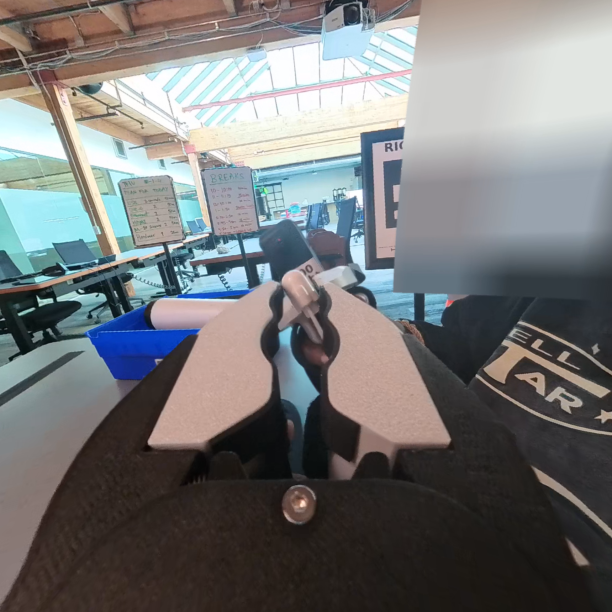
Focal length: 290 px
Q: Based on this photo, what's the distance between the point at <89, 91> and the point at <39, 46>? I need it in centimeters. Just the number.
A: 57
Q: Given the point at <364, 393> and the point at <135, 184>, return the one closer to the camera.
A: point at <364, 393>
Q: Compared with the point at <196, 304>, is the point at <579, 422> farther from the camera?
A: No.
